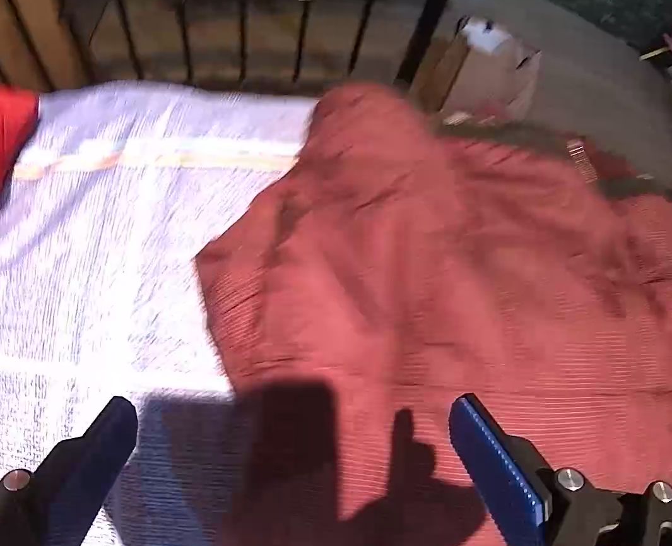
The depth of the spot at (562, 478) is 7 cm.
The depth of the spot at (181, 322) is 24 cm.
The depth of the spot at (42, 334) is 22 cm.
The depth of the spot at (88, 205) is 26 cm.
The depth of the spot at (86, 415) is 21 cm.
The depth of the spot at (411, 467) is 16 cm.
